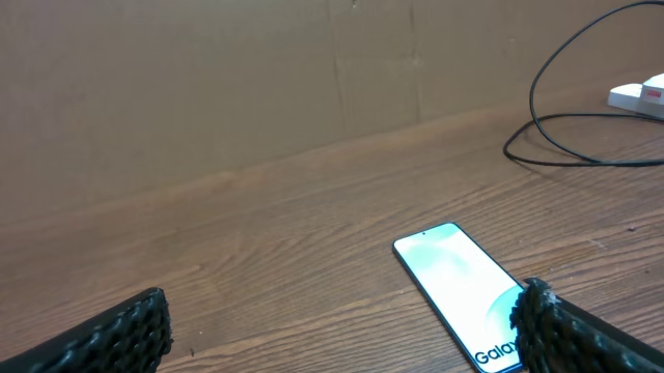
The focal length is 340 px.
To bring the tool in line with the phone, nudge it right.
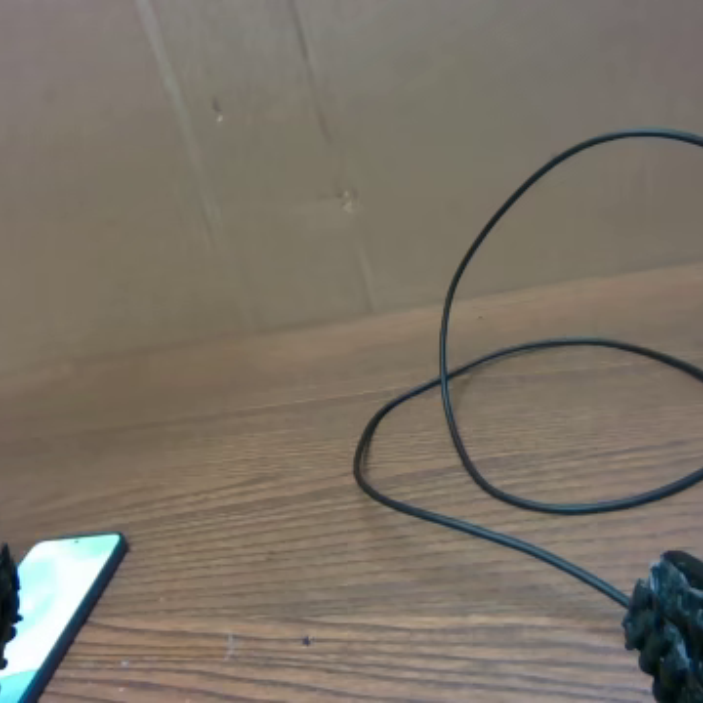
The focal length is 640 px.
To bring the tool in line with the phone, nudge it left.
